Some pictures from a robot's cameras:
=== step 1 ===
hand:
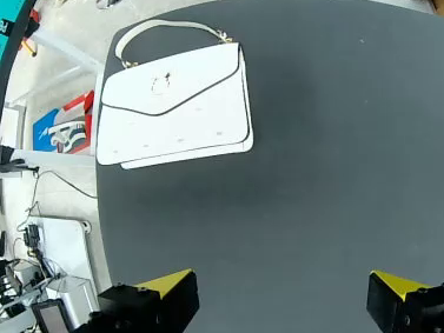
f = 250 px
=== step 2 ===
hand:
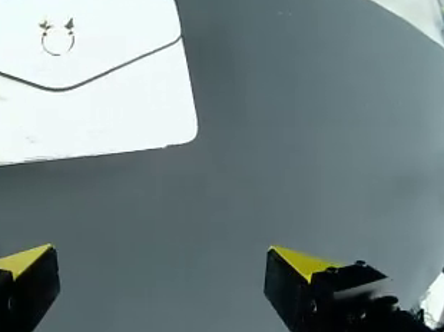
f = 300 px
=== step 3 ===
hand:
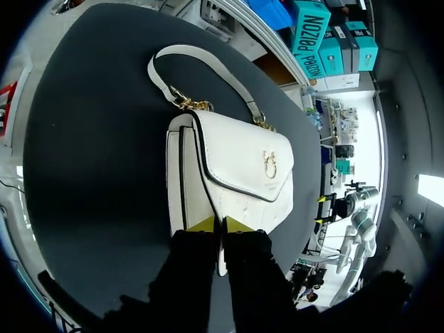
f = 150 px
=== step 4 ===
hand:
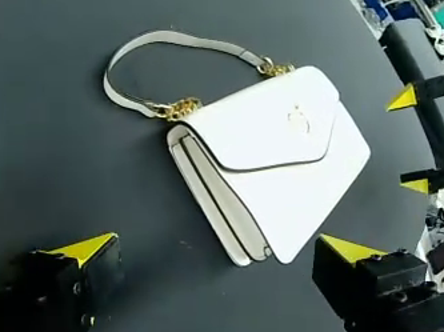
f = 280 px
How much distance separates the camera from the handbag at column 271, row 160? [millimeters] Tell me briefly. The camera is 228 millimetres from the handbag at column 271, row 160.
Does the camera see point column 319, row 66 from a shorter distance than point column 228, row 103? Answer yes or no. no
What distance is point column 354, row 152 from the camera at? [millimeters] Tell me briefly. 298 millimetres or so.
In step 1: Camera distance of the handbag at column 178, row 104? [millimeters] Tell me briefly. 279 millimetres from the camera.
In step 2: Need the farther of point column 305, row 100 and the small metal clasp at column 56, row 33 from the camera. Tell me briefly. Point column 305, row 100 is deeper.
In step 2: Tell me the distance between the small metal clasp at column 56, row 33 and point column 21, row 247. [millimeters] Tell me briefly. Best guess: 187 millimetres.
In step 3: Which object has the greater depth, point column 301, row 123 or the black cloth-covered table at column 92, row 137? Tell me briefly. Point column 301, row 123 lies farther out.
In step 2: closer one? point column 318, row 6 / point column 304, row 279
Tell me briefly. Going with point column 304, row 279.
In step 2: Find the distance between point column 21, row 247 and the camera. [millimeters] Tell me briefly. That's 220 millimetres.
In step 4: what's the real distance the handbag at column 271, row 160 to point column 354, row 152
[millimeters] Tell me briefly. Around 132 millimetres.
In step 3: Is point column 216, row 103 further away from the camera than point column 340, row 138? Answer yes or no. no
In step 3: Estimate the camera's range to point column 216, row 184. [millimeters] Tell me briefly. 109 millimetres or so.
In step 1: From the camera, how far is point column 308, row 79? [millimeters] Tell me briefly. 308 millimetres or so.
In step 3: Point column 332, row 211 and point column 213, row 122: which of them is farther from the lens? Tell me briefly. That would be point column 332, row 211.
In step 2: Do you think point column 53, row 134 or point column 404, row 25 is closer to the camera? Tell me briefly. The nearer one is point column 53, row 134.
